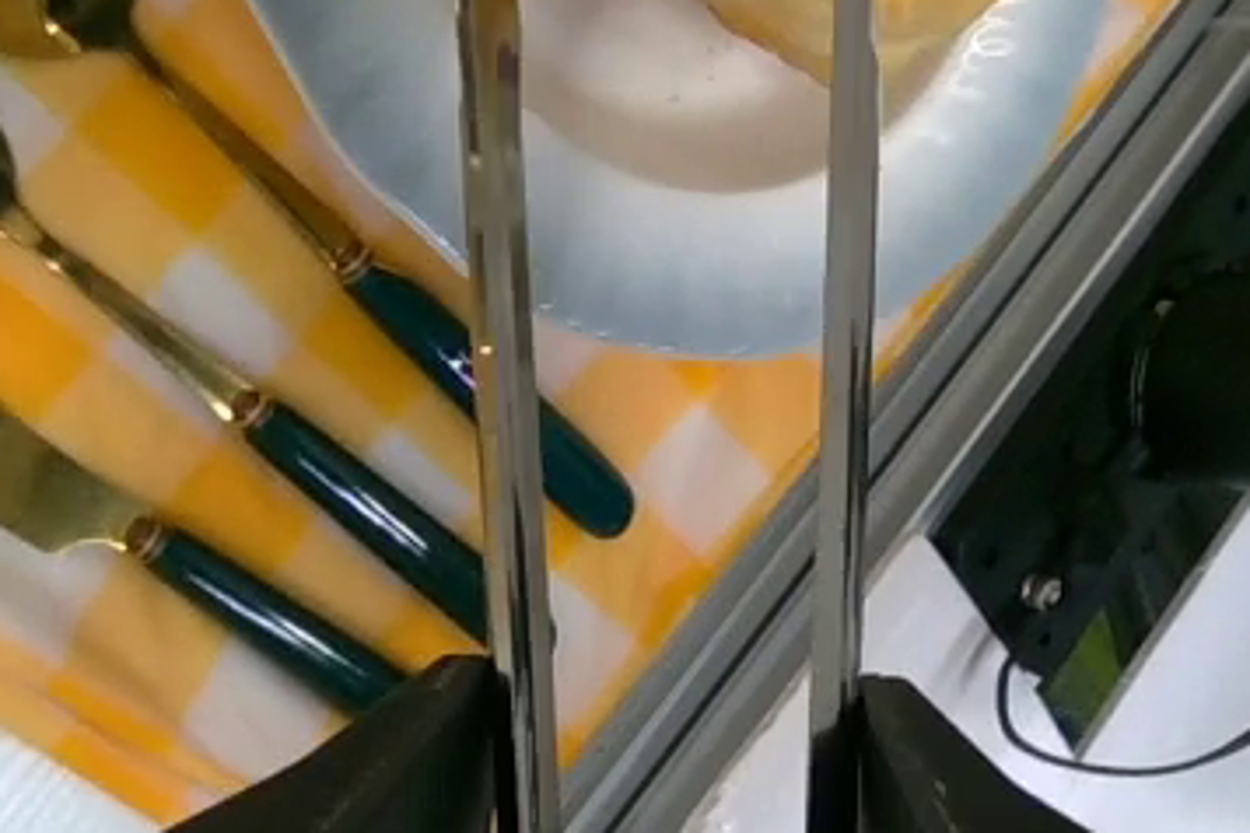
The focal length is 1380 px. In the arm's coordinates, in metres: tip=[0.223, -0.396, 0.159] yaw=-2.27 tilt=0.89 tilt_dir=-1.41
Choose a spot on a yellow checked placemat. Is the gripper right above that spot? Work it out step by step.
Yellow checked placemat: pixel (71, 649)
Spot straight below the gripper: (232, 487)
Error right in the image ≈ -0.031 m
Error up in the image ≈ -0.024 m
Image right, in the arm's axes = (cos(yaw), sin(yaw)) = (cos(-2.27), sin(-2.27)) = (-0.644, -0.765)
Image up, in the arm's axes = (-sin(yaw), cos(yaw)) = (0.765, -0.644)
Move = error right × image right + error up × image up = -0.031 × (-0.644, -0.765) + (-0.024) × (0.765, -0.644) = (0.002, 0.039) m
Goal = tip + move = (0.223, -0.396) + (0.002, 0.039) = (0.225, -0.357) m
Length of the move = √(0.002² + 0.039²) = 0.039 m
Lined up (within 0.02 m)? 0.039 ≥ 0.02, so no
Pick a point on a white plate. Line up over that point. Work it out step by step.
White plate: pixel (670, 134)
Spot straight below the gripper: (232, 487)
Error right in the image ≈ 0.087 m
Error up in the image ≈ 0.064 m
Image right, in the arm's axes = (cos(yaw), sin(yaw)) = (cos(-2.27), sin(-2.27)) = (-0.644, -0.765)
Image up, in the arm's axes = (-sin(yaw), cos(yaw)) = (0.765, -0.644)
Move = error right × image right + error up × image up = 0.087 × (-0.644, -0.765) + 0.064 × (0.765, -0.644) = (-0.007, -0.108) m
Goal = tip + move = (0.223, -0.396) + (-0.007, -0.108) = (0.216, -0.504) m
Length of the move = √((-0.007)² + (-0.108)²) = 0.108 m
Lined up already (within 0.02 m)? 0.108 ≥ 0.02, so no
